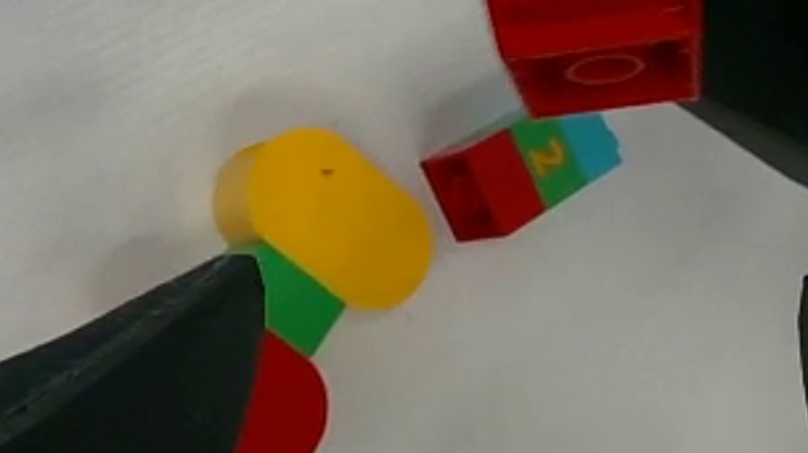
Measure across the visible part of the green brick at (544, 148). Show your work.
Actual size ≈ 2.9 cm
Edge pixels: (530, 119), (568, 195)
Size in the image = sqrt((568 - 530)^2 + (195 - 119)^2) = 85 px
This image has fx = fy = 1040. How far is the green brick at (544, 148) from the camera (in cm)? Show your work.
Depth = focal length * actual size / size in the image = 1040 * 2.9 / 85 = 35.5 cm
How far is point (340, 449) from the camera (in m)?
0.324
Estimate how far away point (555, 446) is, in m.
0.372
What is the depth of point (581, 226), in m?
0.391
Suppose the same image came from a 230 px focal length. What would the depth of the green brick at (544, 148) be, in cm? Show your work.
Depth = focal length * actual size / size in the image = 230 * 2.9 / 85 = 7.8 cm
